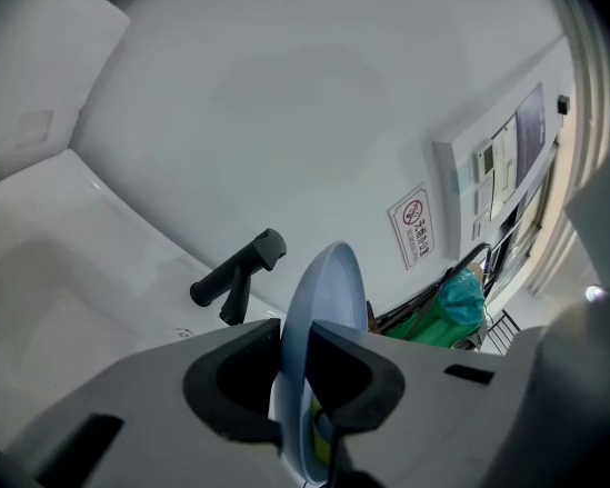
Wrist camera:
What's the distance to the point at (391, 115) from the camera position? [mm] I'd estimate 244 mm.
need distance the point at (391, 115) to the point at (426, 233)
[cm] About 33.1 cm apart.
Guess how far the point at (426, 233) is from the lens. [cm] 42.9 cm, roughly.
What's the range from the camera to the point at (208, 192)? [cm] The camera is 24.8 cm from the point at (208, 192).
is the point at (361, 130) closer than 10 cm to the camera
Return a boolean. false
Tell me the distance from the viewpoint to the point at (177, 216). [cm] About 25.3 cm from the camera.
